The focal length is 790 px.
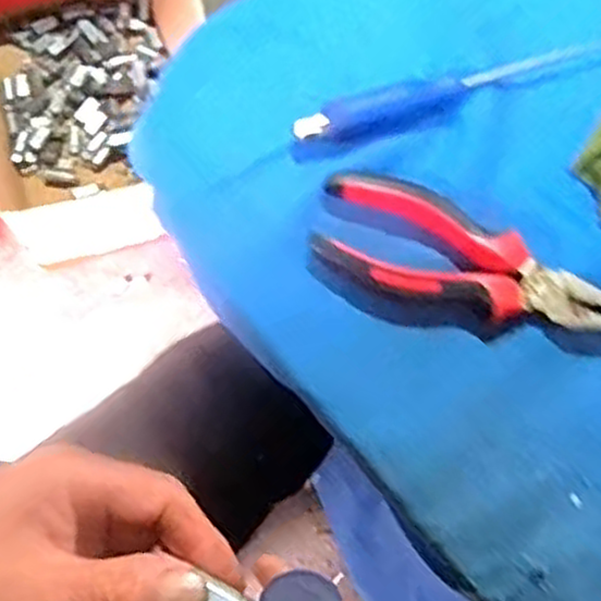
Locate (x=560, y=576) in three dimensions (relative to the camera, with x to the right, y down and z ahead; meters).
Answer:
(0.118, 0.126, 0.360)

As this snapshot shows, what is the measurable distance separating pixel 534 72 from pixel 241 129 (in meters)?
0.161

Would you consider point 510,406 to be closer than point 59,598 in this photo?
No

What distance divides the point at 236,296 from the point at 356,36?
6.27 inches

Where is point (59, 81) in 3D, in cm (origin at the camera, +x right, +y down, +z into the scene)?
(-33.1, -29.9, 109.3)

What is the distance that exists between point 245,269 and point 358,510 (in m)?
0.360

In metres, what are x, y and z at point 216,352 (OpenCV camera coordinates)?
(-0.063, 0.039, 0.587)

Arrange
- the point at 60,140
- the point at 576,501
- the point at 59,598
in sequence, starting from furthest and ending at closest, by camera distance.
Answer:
the point at 60,140 > the point at 576,501 > the point at 59,598

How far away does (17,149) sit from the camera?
105.9 cm

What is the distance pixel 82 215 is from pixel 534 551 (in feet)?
2.249

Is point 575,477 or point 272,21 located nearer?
point 575,477

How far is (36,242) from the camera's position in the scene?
920 mm

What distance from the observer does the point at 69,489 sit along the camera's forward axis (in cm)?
29.0

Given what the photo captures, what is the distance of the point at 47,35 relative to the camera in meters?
1.107

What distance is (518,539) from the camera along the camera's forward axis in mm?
366

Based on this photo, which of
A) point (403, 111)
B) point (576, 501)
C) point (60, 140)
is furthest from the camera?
point (60, 140)

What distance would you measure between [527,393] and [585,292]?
0.057 metres

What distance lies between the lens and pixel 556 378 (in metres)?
0.393

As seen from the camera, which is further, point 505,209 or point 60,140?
point 60,140

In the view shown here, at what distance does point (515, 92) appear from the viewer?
0.436 meters

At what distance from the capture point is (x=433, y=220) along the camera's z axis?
0.402 meters

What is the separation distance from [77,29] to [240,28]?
0.767 metres

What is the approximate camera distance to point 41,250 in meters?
0.939
